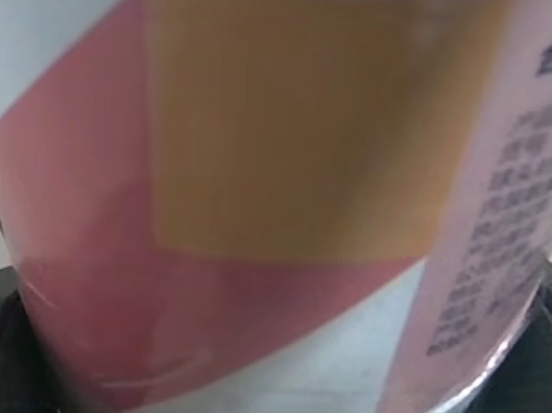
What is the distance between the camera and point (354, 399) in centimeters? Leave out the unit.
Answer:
6.1
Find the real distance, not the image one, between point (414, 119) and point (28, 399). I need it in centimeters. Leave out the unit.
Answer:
4.7
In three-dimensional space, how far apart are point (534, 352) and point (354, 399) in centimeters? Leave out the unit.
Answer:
2.2
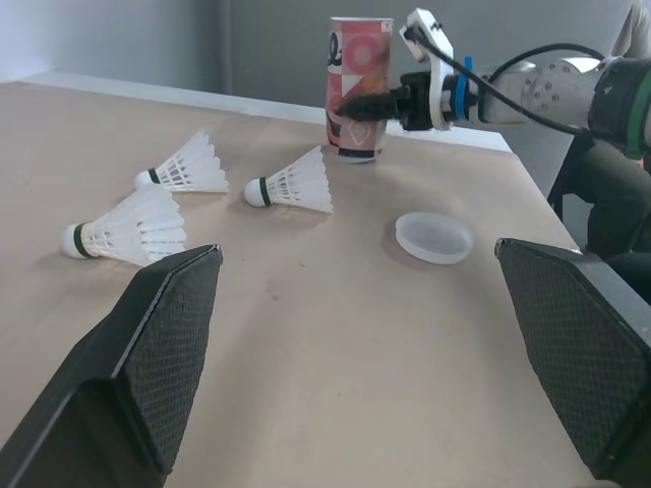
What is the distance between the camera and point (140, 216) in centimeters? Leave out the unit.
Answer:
28.1
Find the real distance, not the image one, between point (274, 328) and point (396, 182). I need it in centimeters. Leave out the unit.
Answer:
29.1
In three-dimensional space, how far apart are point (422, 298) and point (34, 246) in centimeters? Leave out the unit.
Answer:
29.3
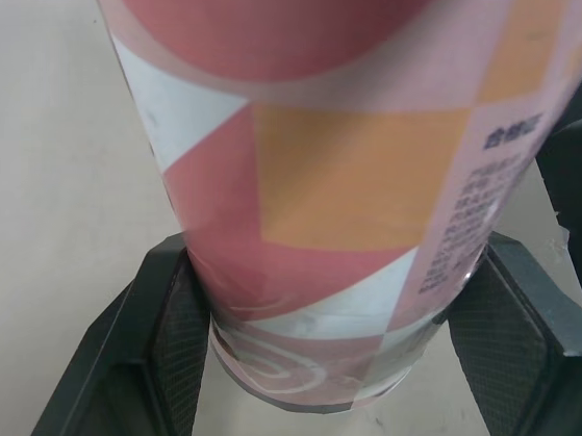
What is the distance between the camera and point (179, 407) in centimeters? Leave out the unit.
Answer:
6.5
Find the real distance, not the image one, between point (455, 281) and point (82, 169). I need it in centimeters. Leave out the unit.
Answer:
13.4
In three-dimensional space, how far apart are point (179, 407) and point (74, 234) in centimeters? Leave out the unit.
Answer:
9.2
